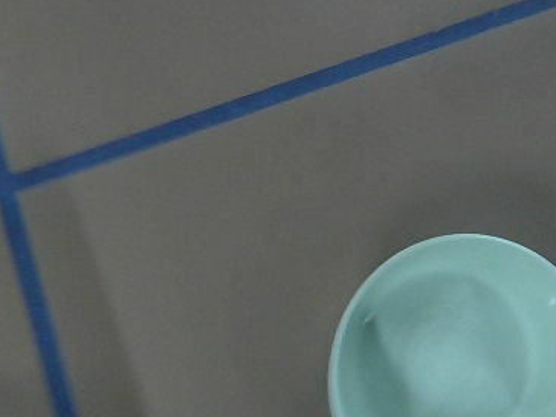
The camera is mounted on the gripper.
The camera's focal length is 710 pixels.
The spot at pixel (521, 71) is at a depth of 37.2 cm.
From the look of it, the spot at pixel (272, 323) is 36.0 cm from the camera.
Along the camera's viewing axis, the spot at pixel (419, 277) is 35.6 cm out.
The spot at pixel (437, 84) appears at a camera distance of 37.2 cm.
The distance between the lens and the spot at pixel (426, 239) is 36.4 cm.
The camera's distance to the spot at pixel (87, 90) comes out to 37.3 cm.
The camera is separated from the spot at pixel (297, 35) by 37.5 cm.
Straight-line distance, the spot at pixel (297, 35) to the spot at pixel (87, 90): 11.2 cm.
